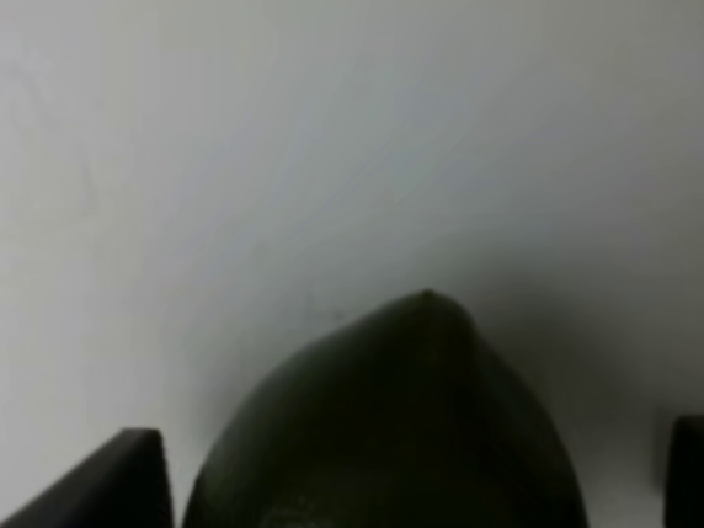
Prompt: State the distance between the gripper fingertips and the green fruit seen at (395, 444). Answer in a sentence.
Response: It measures 1.4 inches.

